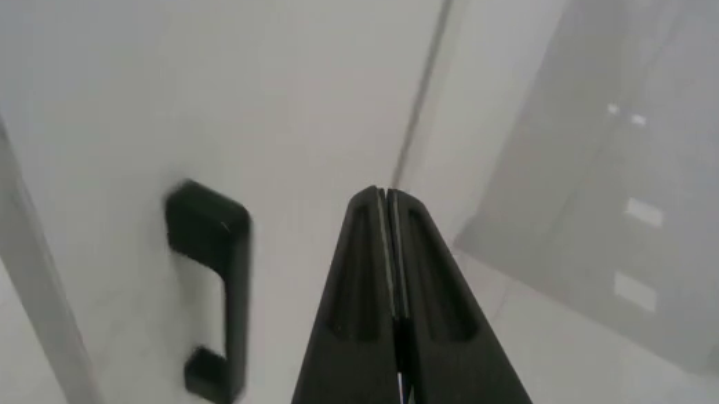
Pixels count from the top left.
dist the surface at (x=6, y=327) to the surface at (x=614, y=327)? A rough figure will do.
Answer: 53 inches.
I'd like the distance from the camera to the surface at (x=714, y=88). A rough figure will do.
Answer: 32 inches.
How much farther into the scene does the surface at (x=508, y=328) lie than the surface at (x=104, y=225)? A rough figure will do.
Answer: 39 inches.
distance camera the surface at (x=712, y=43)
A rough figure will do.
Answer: 31 inches.
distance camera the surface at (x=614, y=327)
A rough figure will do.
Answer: 44 inches.
